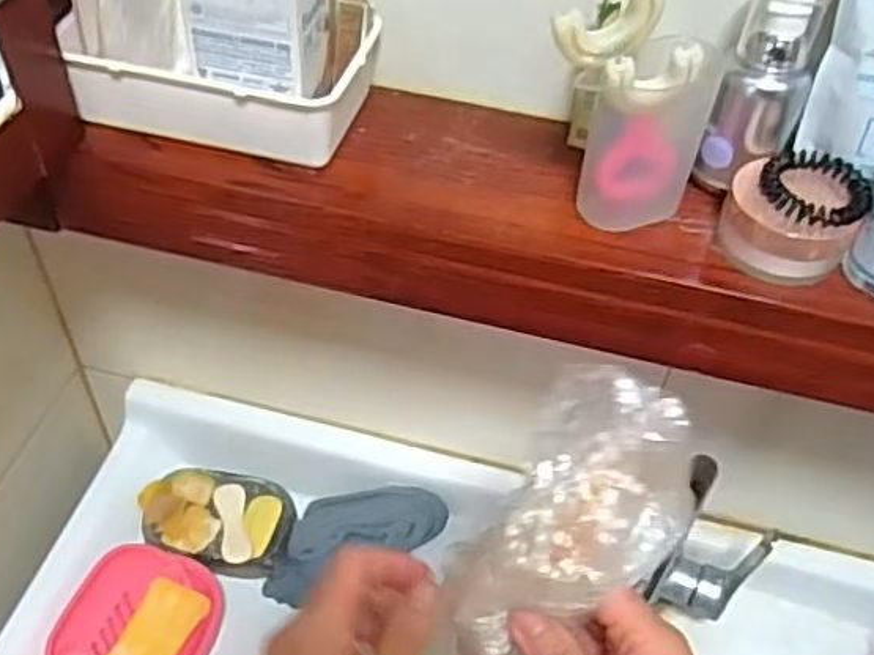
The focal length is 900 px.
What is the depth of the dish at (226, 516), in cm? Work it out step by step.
Edge pixels: (137, 502), (288, 536)
Physical span: about 14.1 cm
Apparent span = sqrt((288 - 137)^2 + (536 - 502)^2) = 155 px
Distance = focal length * physical span / apparent span = 900 * 14.1 / 155 = 81.9 cm
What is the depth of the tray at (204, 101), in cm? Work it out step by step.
Edge pixels: (74, 103), (377, 62)
Physical span: about 17.0 cm
Apparent span = sqrt((377 - 74)^2 + (103 - 62)^2) = 306 px
Distance = focal length * physical span / apparent span = 900 * 17.0 / 306 = 50.0 cm
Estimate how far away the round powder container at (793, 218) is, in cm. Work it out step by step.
Edge pixels: (719, 217), (867, 217)
Physical span: about 7.4 cm
Apparent span = 867 - 719 = 148 px
Distance = focal length * physical span / apparent span = 900 * 7.4 / 148 = 45.0 cm
